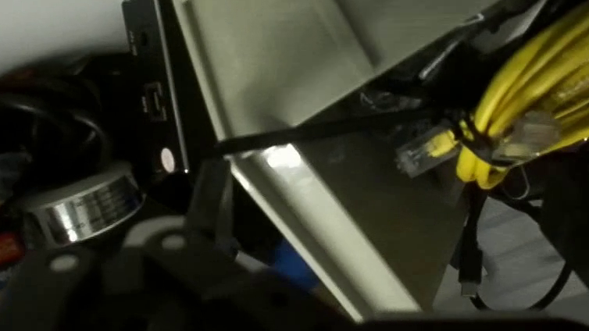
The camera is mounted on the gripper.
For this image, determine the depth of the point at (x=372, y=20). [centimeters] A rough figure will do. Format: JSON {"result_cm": 15}
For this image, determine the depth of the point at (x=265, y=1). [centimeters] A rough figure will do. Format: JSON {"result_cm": 16}
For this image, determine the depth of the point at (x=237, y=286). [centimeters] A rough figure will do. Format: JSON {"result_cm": 9}
